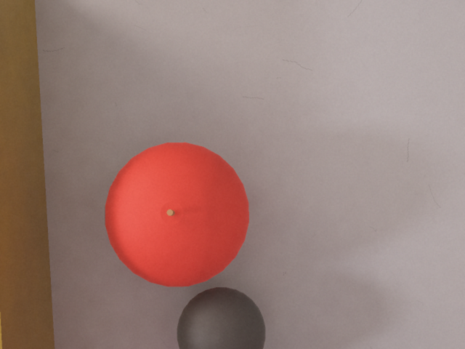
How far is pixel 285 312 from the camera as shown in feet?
1.090

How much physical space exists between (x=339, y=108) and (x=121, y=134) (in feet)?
0.380

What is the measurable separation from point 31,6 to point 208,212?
15.4 cm

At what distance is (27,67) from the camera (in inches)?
12.68

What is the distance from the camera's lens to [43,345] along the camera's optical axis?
0.311m

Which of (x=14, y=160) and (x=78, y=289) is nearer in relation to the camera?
(x=14, y=160)

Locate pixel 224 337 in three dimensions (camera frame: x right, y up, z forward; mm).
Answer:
(-4, -73, 289)

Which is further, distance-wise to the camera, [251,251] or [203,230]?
[251,251]

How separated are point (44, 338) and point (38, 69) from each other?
13.8cm

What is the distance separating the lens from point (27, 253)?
0.980 feet

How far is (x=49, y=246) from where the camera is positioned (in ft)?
1.096

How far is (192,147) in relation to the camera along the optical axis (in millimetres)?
294

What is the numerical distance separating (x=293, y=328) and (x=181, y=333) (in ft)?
0.210

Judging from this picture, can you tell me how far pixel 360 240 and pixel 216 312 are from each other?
0.090 meters

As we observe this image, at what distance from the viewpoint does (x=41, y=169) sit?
0.332m

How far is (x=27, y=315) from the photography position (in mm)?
291

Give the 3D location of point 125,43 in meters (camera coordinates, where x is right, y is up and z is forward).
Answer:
(-0.057, 0.070, 0.343)

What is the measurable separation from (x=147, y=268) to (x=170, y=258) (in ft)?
0.044

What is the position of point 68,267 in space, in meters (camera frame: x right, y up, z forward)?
(-0.085, -0.048, 0.333)

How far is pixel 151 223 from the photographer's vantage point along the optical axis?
0.274 meters

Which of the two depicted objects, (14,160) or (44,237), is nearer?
(14,160)
